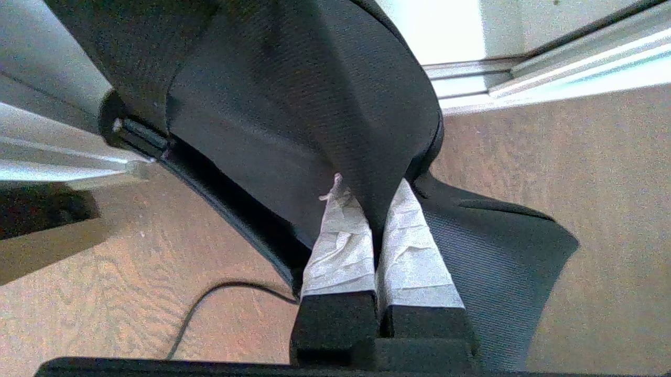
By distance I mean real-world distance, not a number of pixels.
Between pixel (464, 153) and pixel (394, 196), the distance is 783 mm.
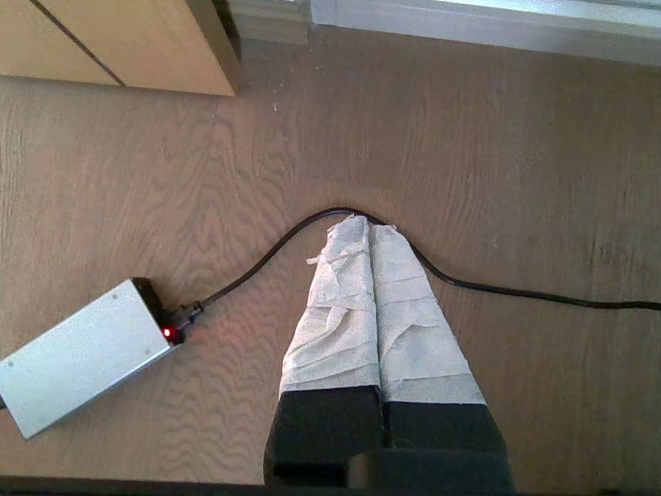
Between pixel (414, 49) and pixel (640, 93), the distance is 306 mm.
